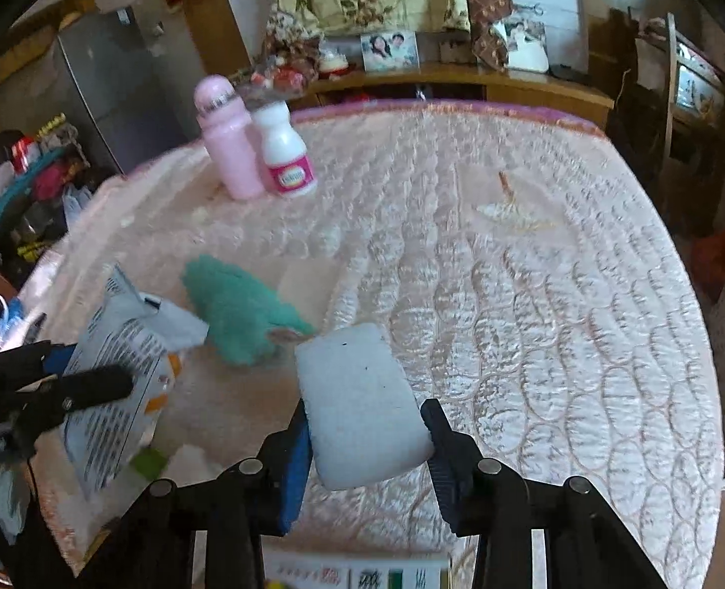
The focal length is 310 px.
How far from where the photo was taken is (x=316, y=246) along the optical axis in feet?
0.87

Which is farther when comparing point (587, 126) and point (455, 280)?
point (587, 126)

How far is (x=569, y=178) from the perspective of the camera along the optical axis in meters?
0.28

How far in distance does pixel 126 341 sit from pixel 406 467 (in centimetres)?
13.6

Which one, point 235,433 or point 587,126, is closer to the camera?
point 235,433

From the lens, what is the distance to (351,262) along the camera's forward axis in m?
0.24

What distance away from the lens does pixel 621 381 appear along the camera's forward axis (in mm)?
135

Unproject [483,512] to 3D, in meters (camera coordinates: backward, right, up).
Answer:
(-0.057, 0.029, -0.051)

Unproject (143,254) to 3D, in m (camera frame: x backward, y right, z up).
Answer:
(-0.354, -0.304, 0.065)

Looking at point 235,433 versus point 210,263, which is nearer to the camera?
point 235,433

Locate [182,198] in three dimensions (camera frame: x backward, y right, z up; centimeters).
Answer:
(-44.2, -29.8, 16.9)

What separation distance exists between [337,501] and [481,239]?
212 mm

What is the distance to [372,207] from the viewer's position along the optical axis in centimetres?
28.9

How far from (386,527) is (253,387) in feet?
0.39

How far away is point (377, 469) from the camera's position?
0.08 metres

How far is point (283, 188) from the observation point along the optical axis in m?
0.33

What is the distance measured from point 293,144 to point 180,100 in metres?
2.02

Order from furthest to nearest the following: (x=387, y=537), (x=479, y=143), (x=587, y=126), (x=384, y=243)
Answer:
(x=587, y=126) → (x=479, y=143) → (x=384, y=243) → (x=387, y=537)

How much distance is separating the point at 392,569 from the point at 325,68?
1570mm

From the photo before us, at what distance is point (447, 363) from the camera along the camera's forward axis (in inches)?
6.76

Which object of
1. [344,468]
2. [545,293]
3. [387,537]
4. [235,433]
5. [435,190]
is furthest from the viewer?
[435,190]

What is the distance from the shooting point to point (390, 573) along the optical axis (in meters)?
0.08

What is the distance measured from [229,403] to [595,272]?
28.4cm
